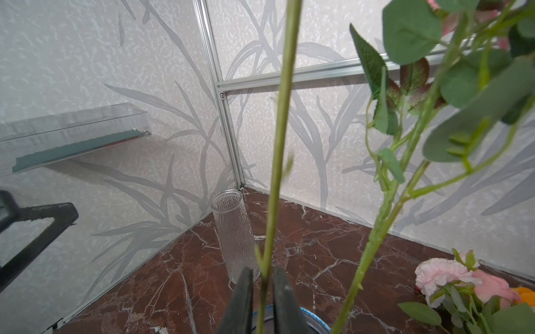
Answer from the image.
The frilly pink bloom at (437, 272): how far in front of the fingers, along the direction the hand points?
It's 131 mm.

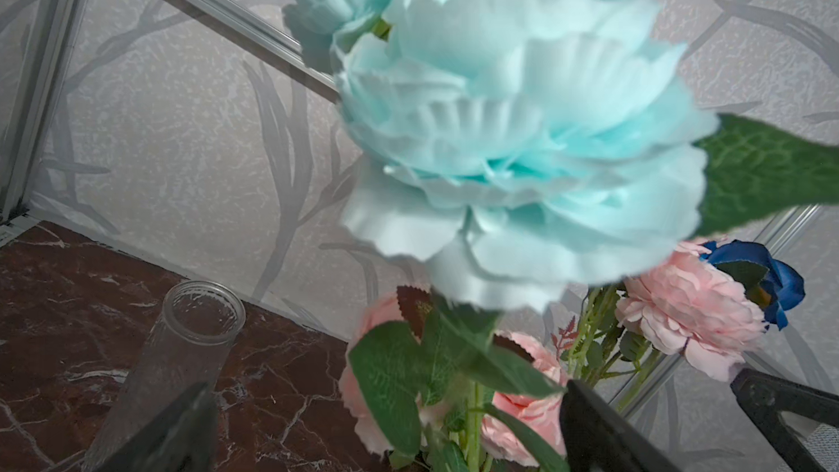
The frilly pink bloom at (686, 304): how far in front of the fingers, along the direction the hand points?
It's 111 mm.

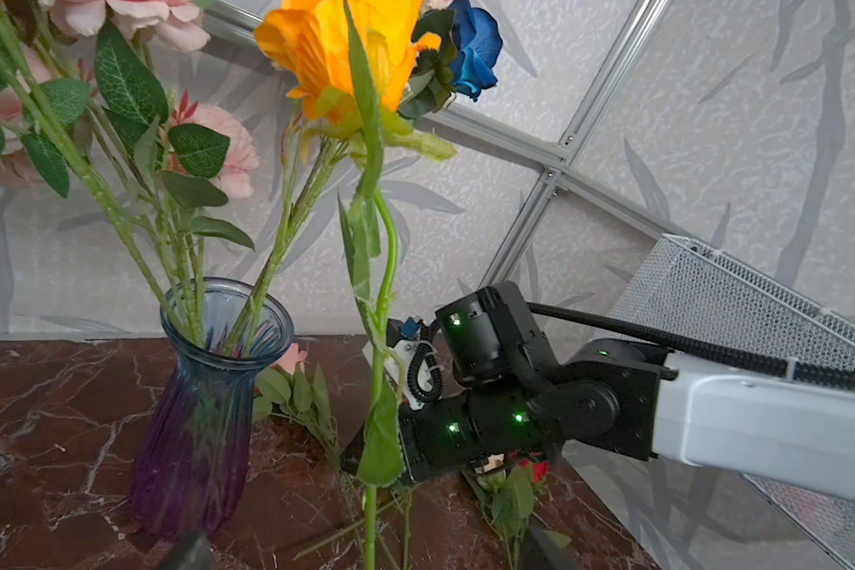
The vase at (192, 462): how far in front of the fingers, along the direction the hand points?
It's 208 mm.

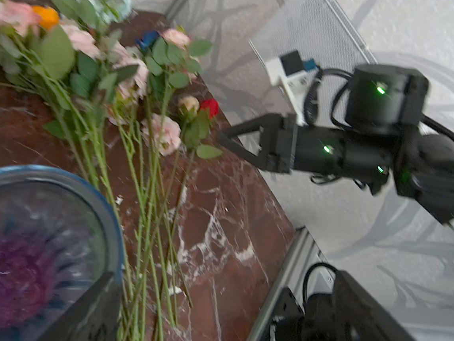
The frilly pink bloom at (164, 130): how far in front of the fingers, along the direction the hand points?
It's 396 mm.

